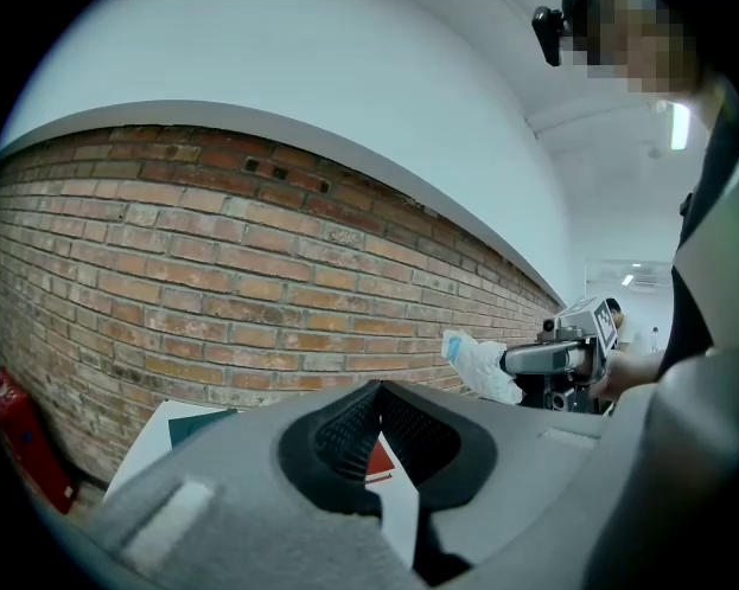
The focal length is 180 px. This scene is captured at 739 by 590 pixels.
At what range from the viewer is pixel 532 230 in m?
0.705

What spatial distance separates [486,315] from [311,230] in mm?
873

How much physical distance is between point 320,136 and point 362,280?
0.365 m

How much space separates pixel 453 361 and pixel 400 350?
0.382m

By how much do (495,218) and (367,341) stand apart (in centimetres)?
62.2

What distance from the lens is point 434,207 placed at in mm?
518

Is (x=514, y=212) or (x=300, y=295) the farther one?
(x=514, y=212)

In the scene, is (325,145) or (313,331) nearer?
(325,145)

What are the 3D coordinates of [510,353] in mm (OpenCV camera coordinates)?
(149, 62, 154)

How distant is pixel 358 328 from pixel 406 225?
35.5cm

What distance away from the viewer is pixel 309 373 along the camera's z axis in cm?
45.3

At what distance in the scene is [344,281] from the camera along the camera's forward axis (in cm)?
47.7

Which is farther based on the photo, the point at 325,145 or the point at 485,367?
the point at 325,145

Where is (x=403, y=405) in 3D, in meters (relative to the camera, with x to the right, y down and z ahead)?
(0.016, 0.052, 0.075)

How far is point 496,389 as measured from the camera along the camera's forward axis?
0.534 ft

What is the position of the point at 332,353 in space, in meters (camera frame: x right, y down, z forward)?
(-0.102, 0.163, 0.478)

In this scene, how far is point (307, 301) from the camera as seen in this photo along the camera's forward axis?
1.442 ft

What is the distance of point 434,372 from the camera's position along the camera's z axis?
2.190 feet

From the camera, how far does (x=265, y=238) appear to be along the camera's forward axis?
1.254ft

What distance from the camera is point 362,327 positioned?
20.14 inches

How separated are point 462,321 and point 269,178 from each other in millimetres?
836

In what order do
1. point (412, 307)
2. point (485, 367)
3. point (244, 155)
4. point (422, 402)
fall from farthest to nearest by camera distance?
point (412, 307), point (244, 155), point (485, 367), point (422, 402)

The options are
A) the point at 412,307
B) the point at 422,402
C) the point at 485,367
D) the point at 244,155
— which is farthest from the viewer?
the point at 412,307
